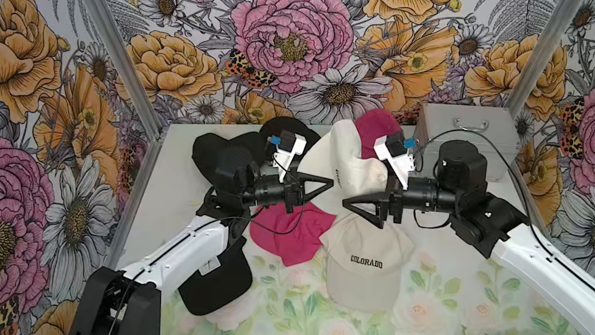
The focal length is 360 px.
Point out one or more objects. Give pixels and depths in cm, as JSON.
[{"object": "black cap", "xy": [205, 149], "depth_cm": 112.3}, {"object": "black cap with white logo", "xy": [222, 279], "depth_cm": 88.6}]
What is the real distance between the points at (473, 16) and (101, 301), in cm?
103.2
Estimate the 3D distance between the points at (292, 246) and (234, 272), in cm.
15.8
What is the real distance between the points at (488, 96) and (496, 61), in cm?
13.6
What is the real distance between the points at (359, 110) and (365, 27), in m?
0.304
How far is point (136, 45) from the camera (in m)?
1.040
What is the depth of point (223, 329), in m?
0.829
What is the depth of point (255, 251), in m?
0.959
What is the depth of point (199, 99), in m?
1.186
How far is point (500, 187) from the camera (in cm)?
109.9
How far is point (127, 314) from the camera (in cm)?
43.1
